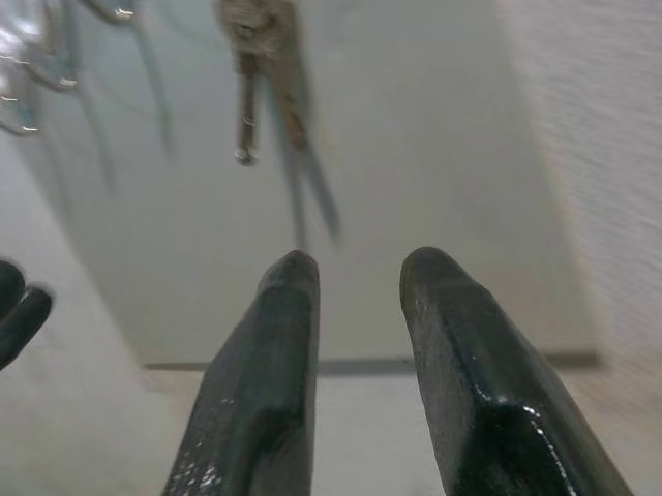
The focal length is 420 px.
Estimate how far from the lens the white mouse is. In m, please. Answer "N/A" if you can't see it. N/A
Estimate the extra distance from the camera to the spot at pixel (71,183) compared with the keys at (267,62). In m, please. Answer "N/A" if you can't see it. ~0.094 m.
